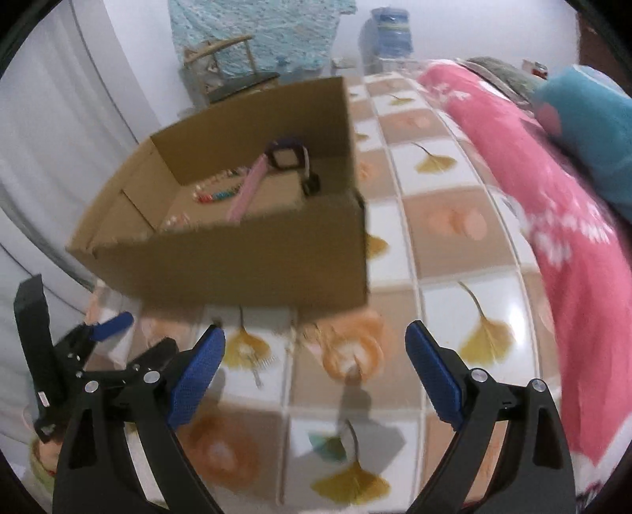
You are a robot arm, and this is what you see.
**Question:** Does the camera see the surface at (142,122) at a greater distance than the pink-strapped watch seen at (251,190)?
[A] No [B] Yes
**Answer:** [B] Yes

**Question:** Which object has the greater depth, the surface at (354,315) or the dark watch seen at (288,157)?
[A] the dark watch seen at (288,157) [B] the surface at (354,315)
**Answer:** [A] the dark watch seen at (288,157)

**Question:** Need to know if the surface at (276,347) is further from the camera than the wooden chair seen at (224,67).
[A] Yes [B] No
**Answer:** [B] No

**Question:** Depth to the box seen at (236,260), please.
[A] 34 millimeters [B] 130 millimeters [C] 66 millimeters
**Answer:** [B] 130 millimeters

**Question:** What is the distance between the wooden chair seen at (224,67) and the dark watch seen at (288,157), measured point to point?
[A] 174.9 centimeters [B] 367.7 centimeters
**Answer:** [A] 174.9 centimeters

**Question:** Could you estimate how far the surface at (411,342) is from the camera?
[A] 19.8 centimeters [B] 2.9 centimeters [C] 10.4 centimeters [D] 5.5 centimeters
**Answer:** [C] 10.4 centimeters

